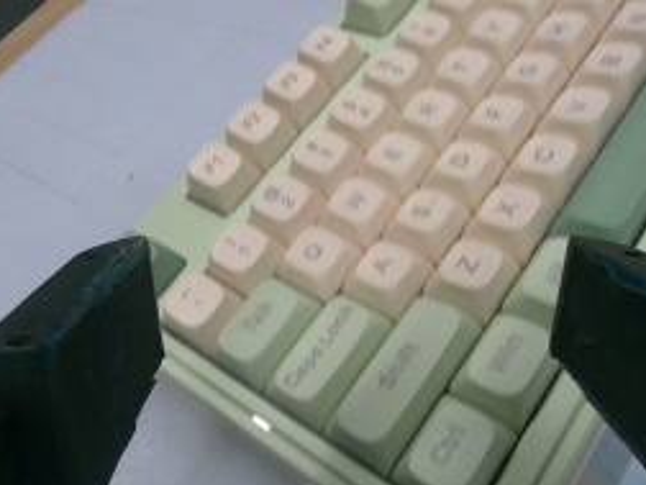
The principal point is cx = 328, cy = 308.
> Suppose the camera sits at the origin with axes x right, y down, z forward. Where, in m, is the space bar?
0.067, -0.025, 0.131
